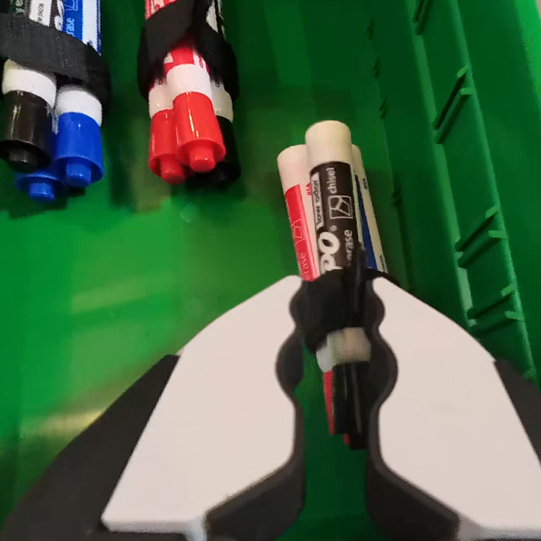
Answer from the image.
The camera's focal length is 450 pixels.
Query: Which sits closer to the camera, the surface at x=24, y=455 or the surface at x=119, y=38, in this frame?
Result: the surface at x=24, y=455
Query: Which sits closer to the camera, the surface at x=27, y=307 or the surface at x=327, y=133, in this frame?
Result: the surface at x=327, y=133
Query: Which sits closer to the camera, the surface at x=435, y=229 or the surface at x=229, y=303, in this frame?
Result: the surface at x=435, y=229
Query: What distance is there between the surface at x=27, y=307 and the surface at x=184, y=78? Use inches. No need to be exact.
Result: 4 in
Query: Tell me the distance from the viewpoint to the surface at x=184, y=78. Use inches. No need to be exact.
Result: 7 in
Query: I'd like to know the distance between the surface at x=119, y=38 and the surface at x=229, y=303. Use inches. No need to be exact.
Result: 6 in
